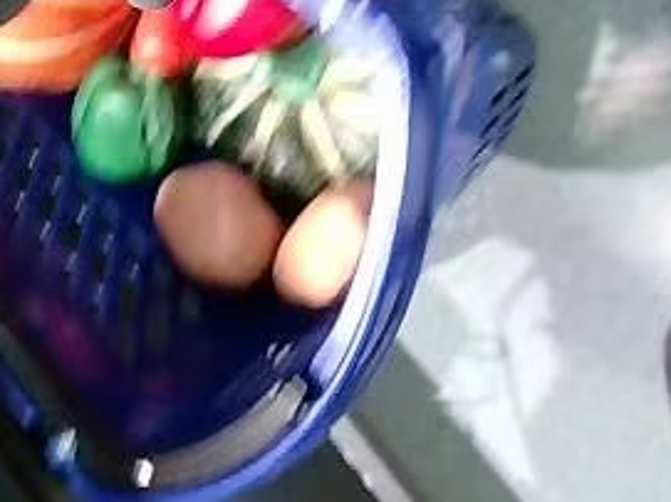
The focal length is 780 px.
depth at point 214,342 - 0.499 m
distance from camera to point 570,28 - 0.612 m
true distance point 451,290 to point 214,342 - 0.303 m
